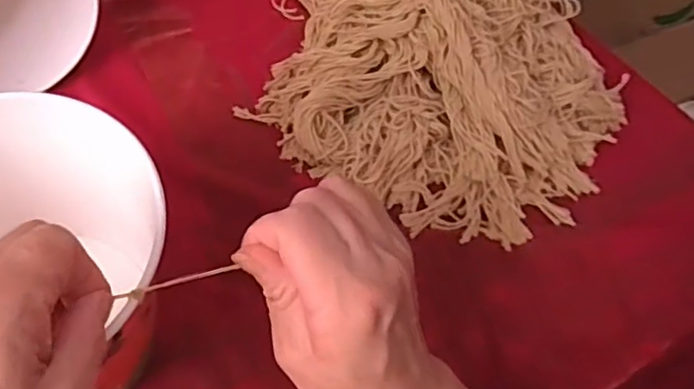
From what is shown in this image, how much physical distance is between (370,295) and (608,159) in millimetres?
326

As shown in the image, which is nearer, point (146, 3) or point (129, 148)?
point (129, 148)

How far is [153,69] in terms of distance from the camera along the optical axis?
0.522m

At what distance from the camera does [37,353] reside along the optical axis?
20.7cm

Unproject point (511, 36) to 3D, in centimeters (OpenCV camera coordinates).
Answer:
(13.0, -12.8, 52.9)

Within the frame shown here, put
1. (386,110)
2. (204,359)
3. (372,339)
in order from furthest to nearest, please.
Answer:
1. (386,110)
2. (204,359)
3. (372,339)

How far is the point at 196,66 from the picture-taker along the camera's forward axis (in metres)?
0.534

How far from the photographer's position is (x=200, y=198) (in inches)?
17.92

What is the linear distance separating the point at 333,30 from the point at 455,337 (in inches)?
9.92

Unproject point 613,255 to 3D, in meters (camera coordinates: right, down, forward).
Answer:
(0.186, 0.042, 0.484)

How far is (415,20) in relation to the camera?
1.649ft

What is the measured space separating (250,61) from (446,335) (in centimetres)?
27.9

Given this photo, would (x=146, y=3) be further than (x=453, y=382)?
Yes

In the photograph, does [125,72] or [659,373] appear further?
[659,373]

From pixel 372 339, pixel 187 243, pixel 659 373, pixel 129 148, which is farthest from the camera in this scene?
pixel 659 373

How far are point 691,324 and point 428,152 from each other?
207 mm

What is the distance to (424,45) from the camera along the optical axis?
0.504 meters

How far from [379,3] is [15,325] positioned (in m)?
0.396

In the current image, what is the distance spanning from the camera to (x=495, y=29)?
0.520 metres

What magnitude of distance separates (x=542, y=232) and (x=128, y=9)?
1.302 ft

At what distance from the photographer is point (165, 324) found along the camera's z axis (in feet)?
1.280

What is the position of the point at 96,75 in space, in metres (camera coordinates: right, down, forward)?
(-0.207, -0.099, 0.498)

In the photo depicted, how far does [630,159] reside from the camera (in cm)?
52.7
